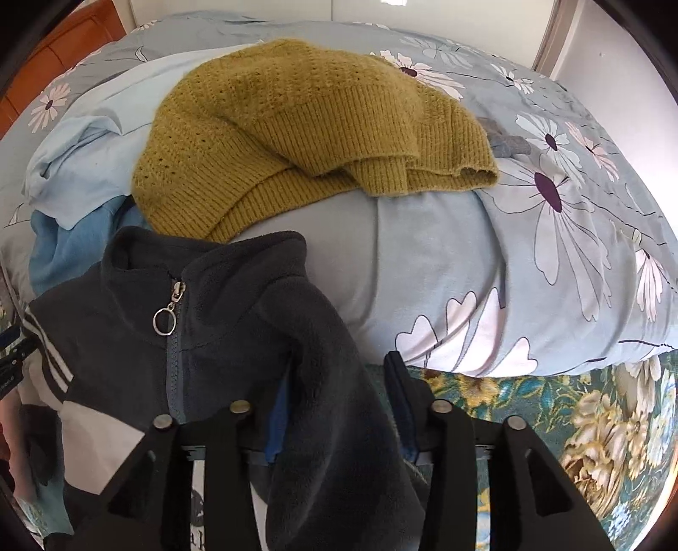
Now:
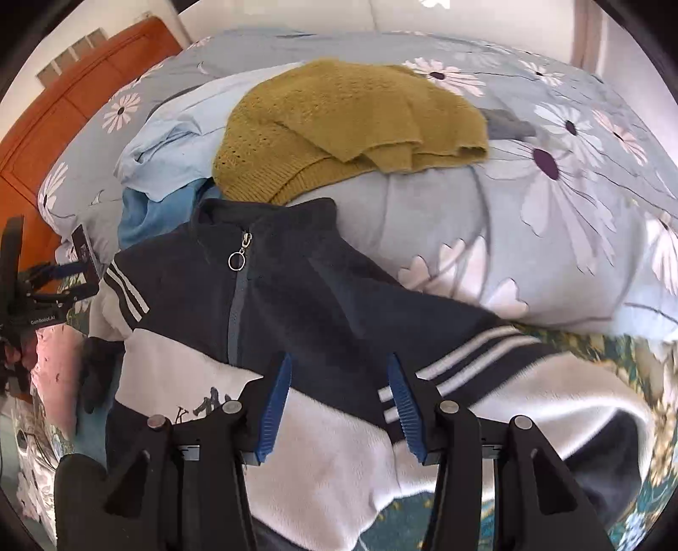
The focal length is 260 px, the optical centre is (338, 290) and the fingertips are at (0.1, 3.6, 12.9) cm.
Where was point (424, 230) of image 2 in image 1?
[429, 281]
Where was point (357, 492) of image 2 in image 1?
out of view
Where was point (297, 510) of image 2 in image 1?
out of view
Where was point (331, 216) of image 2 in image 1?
[298, 259]
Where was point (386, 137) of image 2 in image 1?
[377, 148]
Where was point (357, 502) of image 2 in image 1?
out of view
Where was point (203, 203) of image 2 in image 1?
[120, 234]
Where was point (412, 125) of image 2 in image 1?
[408, 132]
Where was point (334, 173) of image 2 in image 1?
[300, 193]
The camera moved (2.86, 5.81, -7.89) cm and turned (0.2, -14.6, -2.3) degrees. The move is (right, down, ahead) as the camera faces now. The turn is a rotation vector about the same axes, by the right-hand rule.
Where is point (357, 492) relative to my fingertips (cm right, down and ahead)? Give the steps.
Match in image 1: out of view, so can't triangulate
Estimated depth ≈ 17.6 cm
Right of the camera ≈ 1.6 cm
Down from the camera ≈ 17.7 cm
From the fingertips = (right, down, depth) − fingertips = (1.6, 17.7, 17.6) − (0.1, 3.6, 12.9) = (1.5, 14.1, 4.7) cm
Would the fingertips close on that exact spot? no
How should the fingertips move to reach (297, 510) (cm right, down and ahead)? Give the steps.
Match in image 1: out of view, so can't triangulate
Estimated depth ≈ 17.1 cm
Right of the camera ≈ -3.8 cm
Down from the camera ≈ 20.2 cm
From the fingertips = (right, down, depth) − fingertips = (-3.8, 20.2, 17.1) − (0.1, 3.6, 12.9) = (-3.9, 16.6, 4.2) cm
Would the fingertips close on that exact spot? no
